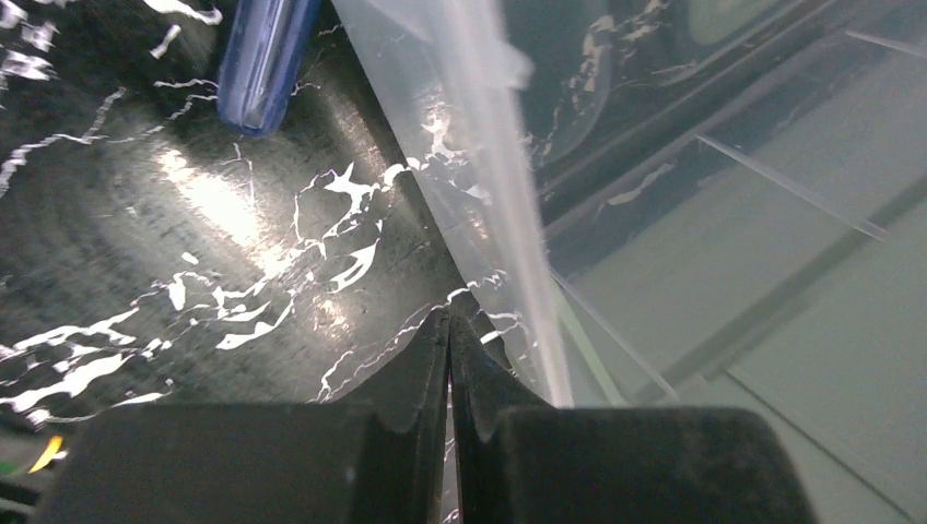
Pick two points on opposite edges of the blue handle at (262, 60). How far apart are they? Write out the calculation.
Real size ~ 2.1 cm
Edge pixels: (226, 49), (298, 71)
Apparent size = sqrt((298 - 226)**2 + (71 - 49)**2) = 75 px
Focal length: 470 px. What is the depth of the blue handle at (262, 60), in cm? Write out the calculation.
Depth = focal length * real size / apparent size = 470 * 2.1 / 75 = 13.2 cm
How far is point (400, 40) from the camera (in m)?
0.155
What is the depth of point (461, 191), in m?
0.193
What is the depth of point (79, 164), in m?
0.142
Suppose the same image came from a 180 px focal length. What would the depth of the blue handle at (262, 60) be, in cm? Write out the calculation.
Depth = focal length * real size / apparent size = 180 * 2.1 / 75 = 5.0 cm
